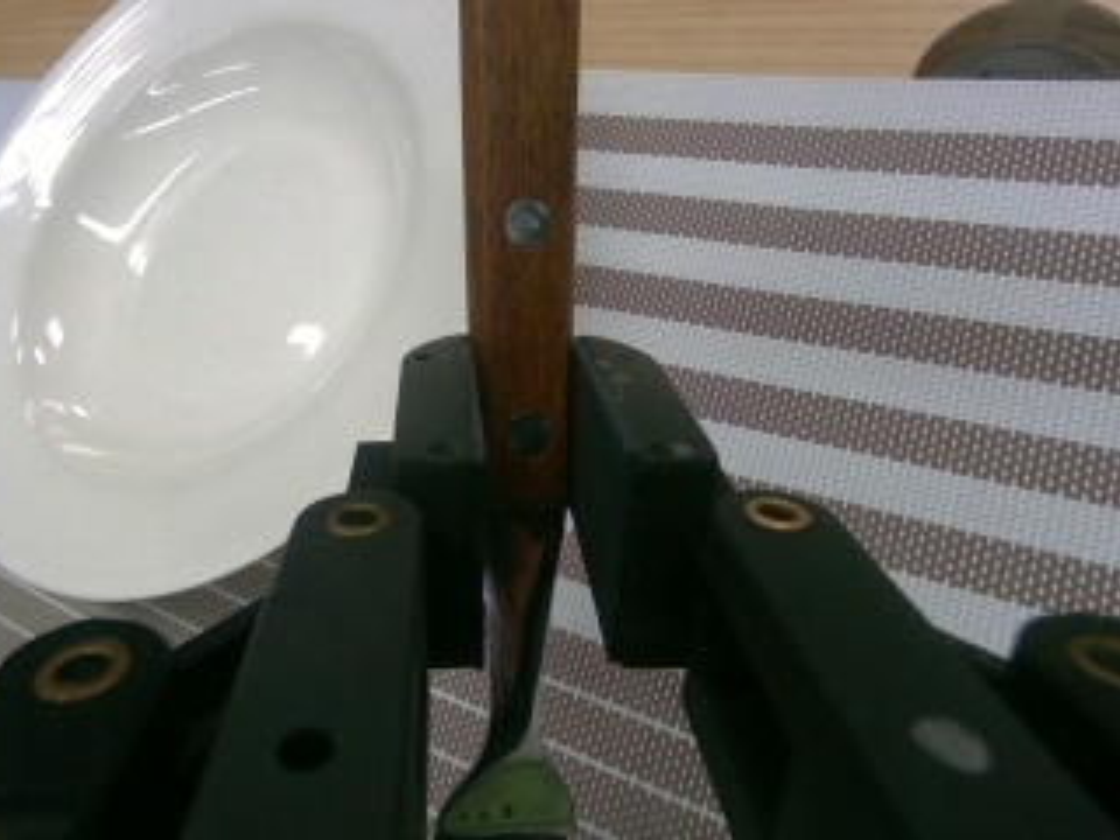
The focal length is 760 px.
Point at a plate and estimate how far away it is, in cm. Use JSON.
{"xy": [204, 271], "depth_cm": 24.9}
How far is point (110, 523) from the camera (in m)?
0.203
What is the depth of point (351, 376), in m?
0.188
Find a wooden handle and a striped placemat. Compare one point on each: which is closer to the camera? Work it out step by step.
Wooden handle: pixel (509, 215), depth ~ 8.7 cm
Striped placemat: pixel (897, 257), depth ~ 17.1 cm
Comparison: 8.7 < 17.1
Closer to the camera: wooden handle
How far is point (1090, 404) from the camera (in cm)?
14.8
